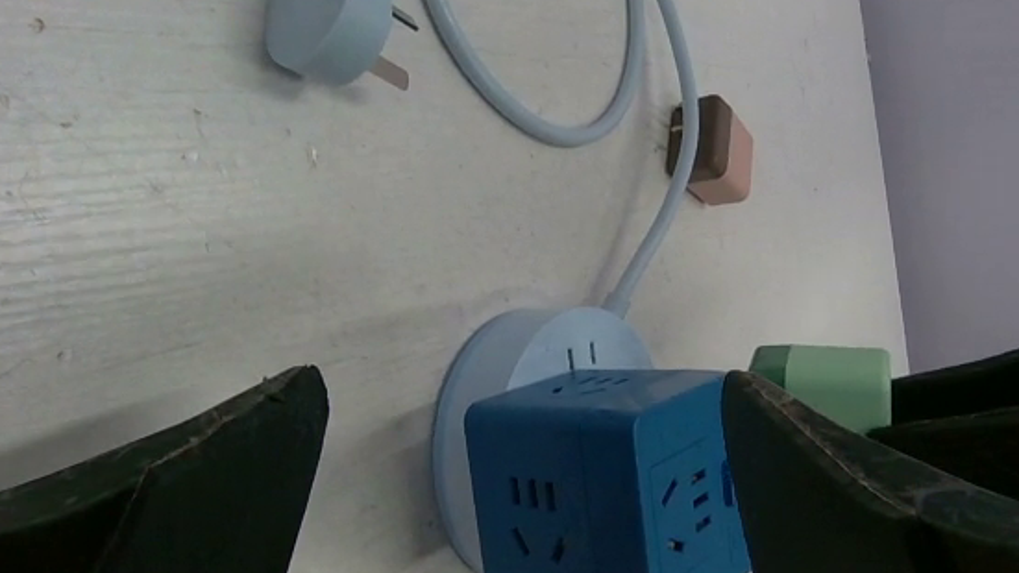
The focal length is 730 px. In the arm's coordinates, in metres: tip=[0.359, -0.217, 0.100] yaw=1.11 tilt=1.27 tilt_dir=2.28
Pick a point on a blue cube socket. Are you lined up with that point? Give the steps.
Blue cube socket: at (611, 533)
Where the gripper would land if lowered vertically: (297, 399)
Error right in the image ≈ 0.040 m
Error up in the image ≈ -0.033 m
Image right, in the arm's axes = (cos(yaw), sin(yaw)) = (cos(1.11), sin(1.11)) = (0.445, 0.896)
Image up, in the arm's axes = (-sin(yaw), cos(yaw)) = (-0.896, 0.445)
Move = error right × image right + error up × image up = 0.040 × (0.445, 0.896) + (-0.033) × (-0.896, 0.445) = (0.047, 0.021) m
Goal = tip + move = (0.359, -0.217) + (0.047, 0.021) = (0.406, -0.196) m
Length of the move = √(0.047² + 0.021²) = 0.051 m
Lined up (within 0.02 m)? 0.051 ≥ 0.02, so no
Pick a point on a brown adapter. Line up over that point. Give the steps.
Brown adapter: at (722, 172)
Where the gripper would land if lowered vertically: (297, 399)
Error right in the image ≈ 0.202 m
Error up in the image ≈ 0.118 m
Image right, in the arm's axes = (cos(yaw), sin(yaw)) = (cos(1.11), sin(1.11)) = (0.445, 0.896)
Image up, in the arm's axes = (-sin(yaw), cos(yaw)) = (-0.896, 0.445)
Move = error right × image right + error up × image up = 0.202 × (0.445, 0.896) + 0.118 × (-0.896, 0.445) = (-0.016, 0.234) m
Goal = tip + move = (0.359, -0.217) + (-0.016, 0.234) = (0.343, 0.017) m
Length of the move = √((-0.016)² + 0.234²) = 0.235 m
Lined up before the move (within 0.02 m)? 0.235 ≥ 0.02, so no
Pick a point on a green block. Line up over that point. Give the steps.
Green block: at (842, 381)
Where the gripper would land if lowered vertically: (297, 399)
Error right in the image ≈ 0.131 m
Error up in the image ≈ 0.008 m
Image right, in the arm's axes = (cos(yaw), sin(yaw)) = (cos(1.11), sin(1.11)) = (0.445, 0.896)
Image up, in the arm's axes = (-sin(yaw), cos(yaw)) = (-0.896, 0.445)
Move = error right × image right + error up × image up = 0.131 × (0.445, 0.896) + 0.008 × (-0.896, 0.445) = (0.051, 0.121) m
Goal = tip + move = (0.359, -0.217) + (0.051, 0.121) = (0.410, -0.096) m
Length of the move = √(0.051² + 0.121²) = 0.131 m
Lined up before the move (within 0.02 m)? 0.131 ≥ 0.02, so no
